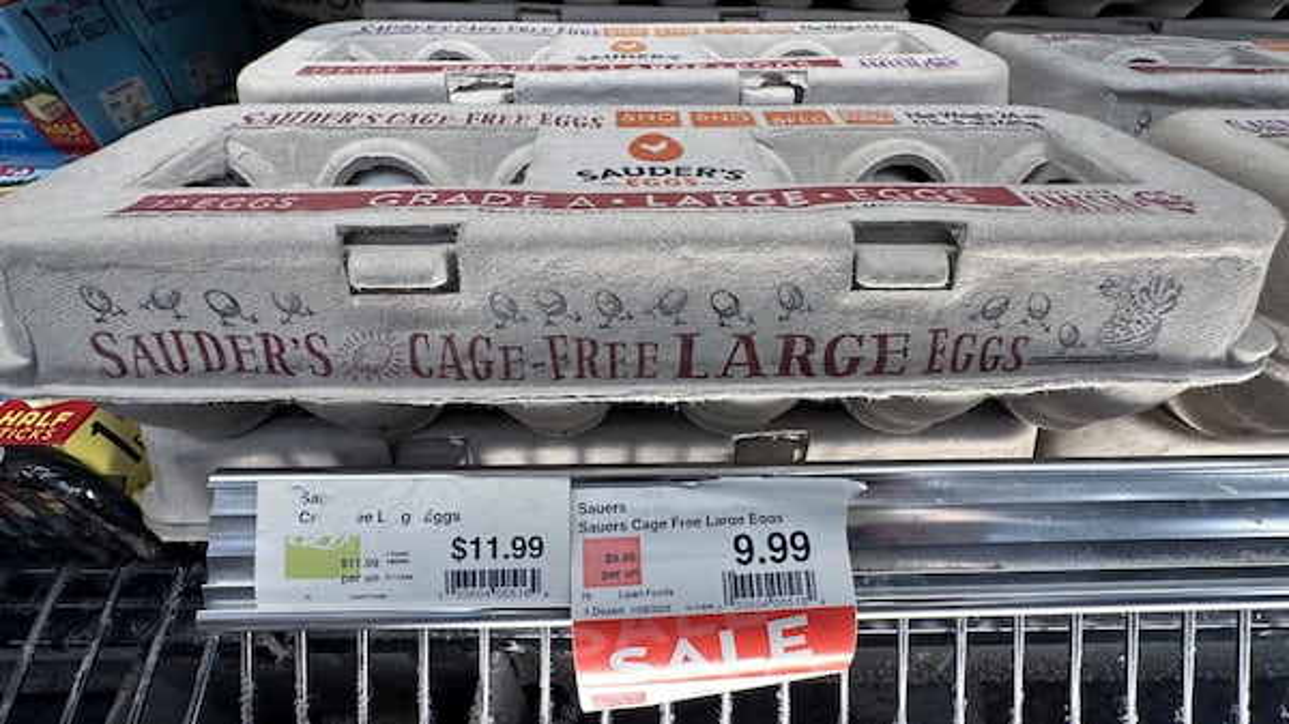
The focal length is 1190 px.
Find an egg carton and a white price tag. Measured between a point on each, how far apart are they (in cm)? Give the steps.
Egg carton: pixel (540, 450), depth ≈ 31.0 cm
White price tag: pixel (413, 542), depth ≈ 27.3 cm
Gap across the image ≈ 3.2 cm
Depth gap = 31.0 - 27.3 = 3.7 cm
Total distance = sqrt(gap across the image^2 + depth gap^2) = sqrt(3.2^2 + 3.7^2) = 4.9 cm
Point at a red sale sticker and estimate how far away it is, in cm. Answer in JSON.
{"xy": [710, 587], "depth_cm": 27.2}
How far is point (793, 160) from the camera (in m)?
0.330
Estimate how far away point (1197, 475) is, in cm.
29.0
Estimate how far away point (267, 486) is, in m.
0.277
